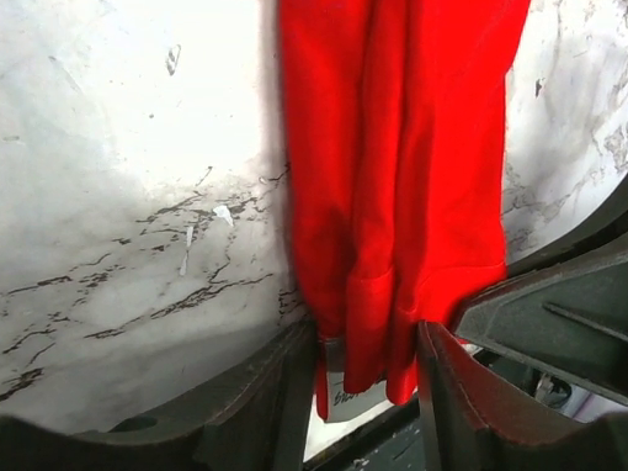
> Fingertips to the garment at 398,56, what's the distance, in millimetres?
79
